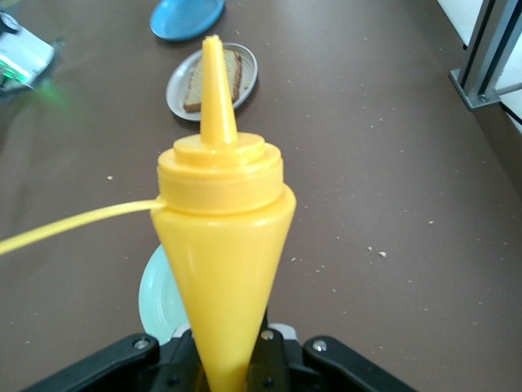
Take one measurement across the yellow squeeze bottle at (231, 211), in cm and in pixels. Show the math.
Real span ≈ 4.2 cm
Endpoints: (159, 237), (291, 191)
Apparent span = √((291 − 159)² + (237 − 191)²) = 140 px
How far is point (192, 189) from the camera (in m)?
0.084
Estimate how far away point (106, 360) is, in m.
0.102
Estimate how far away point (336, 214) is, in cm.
46.5
